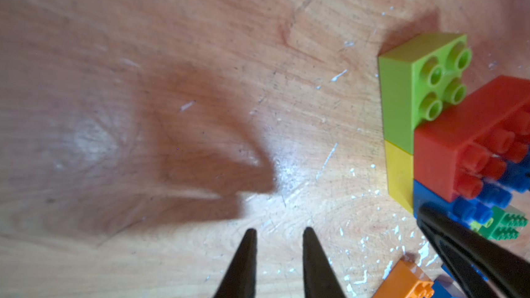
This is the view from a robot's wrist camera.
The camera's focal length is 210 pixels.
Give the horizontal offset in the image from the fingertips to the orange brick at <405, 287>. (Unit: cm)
10.9 cm to the right

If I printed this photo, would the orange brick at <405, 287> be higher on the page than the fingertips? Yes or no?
No

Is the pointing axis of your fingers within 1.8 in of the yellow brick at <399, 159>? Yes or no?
No

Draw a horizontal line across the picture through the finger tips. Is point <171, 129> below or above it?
Above

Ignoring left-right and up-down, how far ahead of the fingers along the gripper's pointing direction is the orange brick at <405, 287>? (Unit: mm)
37 mm

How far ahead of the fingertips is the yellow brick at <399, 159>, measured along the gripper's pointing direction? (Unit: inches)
1.5 in

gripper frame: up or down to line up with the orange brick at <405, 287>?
Down

